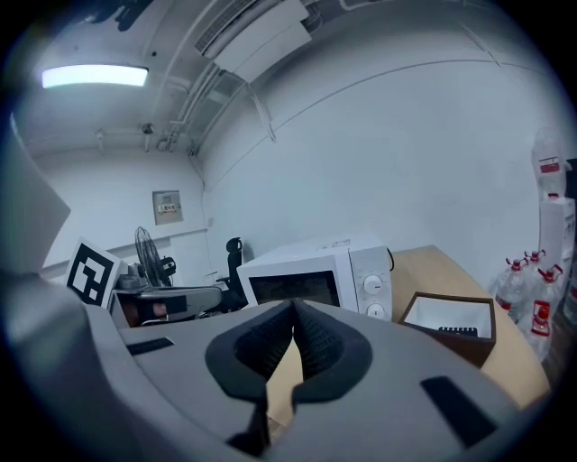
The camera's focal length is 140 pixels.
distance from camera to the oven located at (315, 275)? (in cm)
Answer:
~33.7 cm
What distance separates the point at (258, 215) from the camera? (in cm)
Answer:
~164.2 cm
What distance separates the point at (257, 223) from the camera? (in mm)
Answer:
~1675 mm
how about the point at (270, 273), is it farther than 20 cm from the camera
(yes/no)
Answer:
yes
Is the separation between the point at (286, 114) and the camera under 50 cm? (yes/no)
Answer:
no
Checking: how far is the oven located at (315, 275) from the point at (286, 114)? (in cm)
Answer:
~165.5 cm
